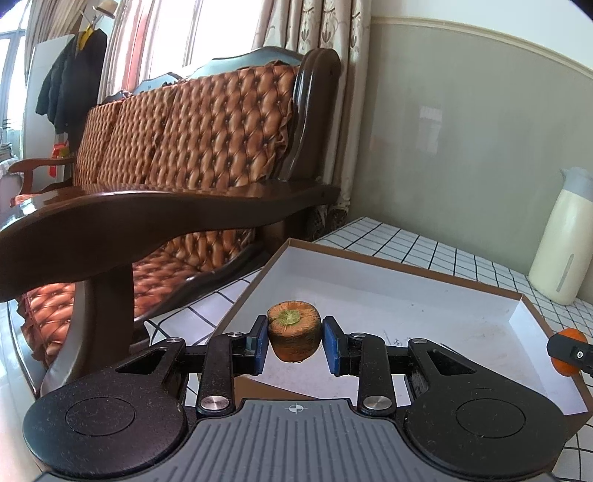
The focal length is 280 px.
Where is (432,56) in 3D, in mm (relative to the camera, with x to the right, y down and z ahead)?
(331, -484, 482)

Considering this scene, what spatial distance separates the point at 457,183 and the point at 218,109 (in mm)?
617

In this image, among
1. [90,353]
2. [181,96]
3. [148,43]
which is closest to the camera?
[90,353]

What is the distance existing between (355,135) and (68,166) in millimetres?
1821

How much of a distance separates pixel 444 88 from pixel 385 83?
152 mm

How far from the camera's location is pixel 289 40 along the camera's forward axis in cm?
57.5

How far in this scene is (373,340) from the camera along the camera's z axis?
98mm

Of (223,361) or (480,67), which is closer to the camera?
(223,361)

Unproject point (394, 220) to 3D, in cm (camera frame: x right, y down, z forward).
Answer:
(24.6, -9.1, 66.5)

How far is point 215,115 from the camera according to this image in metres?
0.625

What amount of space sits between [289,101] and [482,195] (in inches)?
19.13

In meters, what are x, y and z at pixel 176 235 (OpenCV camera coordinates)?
(-0.135, -0.023, 0.292)

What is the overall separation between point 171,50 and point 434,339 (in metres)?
1.698

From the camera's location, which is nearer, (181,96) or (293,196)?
(293,196)

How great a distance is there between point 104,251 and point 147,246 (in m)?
0.050

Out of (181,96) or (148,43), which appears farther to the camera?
(148,43)

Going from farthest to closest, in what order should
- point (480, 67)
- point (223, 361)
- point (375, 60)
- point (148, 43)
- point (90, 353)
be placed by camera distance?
point (148, 43), point (375, 60), point (480, 67), point (90, 353), point (223, 361)

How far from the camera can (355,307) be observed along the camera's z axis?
298 millimetres

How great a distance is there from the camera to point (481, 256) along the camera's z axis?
55.6cm

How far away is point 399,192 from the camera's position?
63.9 centimetres

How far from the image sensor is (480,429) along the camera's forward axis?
4.3 centimetres

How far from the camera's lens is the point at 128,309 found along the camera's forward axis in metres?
0.284

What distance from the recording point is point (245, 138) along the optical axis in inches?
22.69
